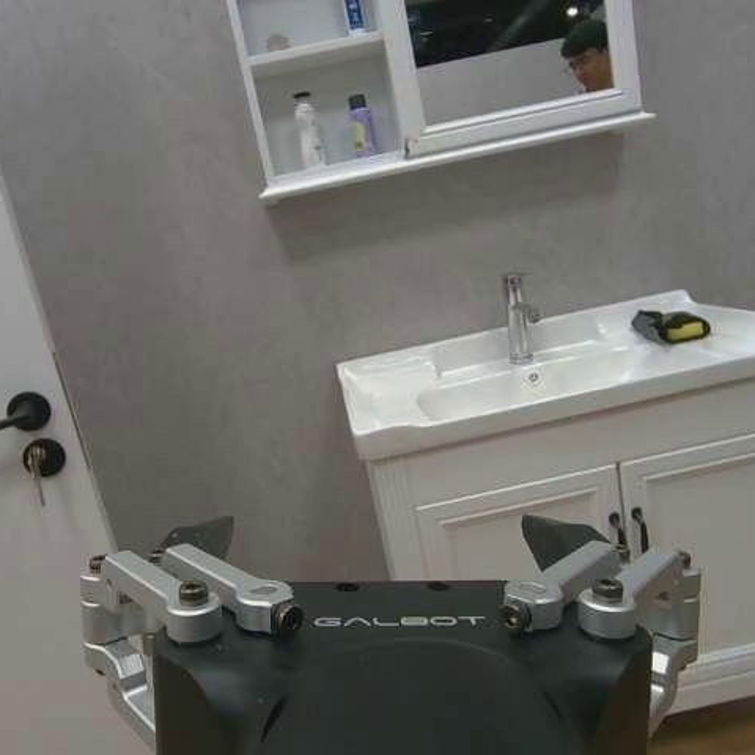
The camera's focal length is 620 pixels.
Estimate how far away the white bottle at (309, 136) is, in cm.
128.1
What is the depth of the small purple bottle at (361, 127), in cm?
123.0
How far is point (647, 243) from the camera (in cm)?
138.1
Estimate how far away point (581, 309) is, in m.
1.40
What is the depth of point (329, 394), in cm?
140.1
